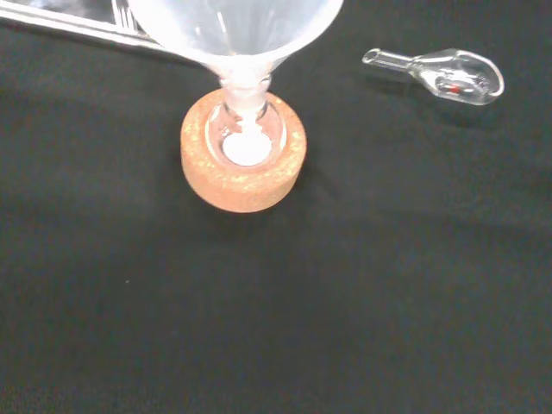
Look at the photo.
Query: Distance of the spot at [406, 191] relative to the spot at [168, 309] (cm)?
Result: 17.9 centimetres
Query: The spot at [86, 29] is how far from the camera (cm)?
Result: 37.9 centimetres
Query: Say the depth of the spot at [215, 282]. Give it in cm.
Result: 32.1 centimetres
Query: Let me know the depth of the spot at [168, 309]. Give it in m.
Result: 0.310 metres
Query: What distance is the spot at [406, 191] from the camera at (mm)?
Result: 368 millimetres
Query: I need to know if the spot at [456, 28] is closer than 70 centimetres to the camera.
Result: yes
